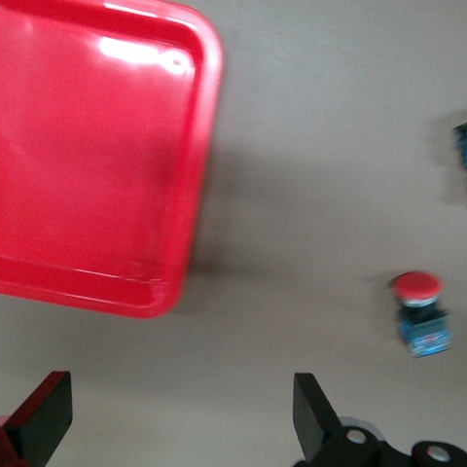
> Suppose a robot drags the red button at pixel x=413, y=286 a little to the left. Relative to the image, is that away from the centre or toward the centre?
toward the centre
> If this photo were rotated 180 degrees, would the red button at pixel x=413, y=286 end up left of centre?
yes
